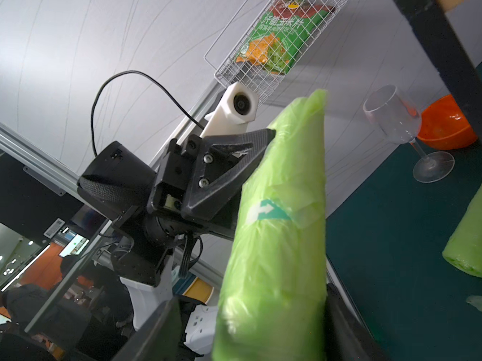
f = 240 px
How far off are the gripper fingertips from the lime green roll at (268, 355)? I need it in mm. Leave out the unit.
18
